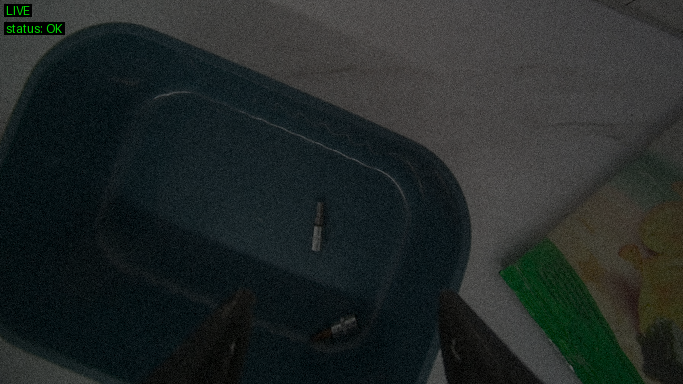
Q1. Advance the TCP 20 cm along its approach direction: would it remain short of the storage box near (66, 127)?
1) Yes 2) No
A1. 2)

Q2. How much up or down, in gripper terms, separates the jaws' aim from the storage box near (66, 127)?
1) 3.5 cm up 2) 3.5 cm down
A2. 1)

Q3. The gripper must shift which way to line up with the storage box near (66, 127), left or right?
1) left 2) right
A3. 1)

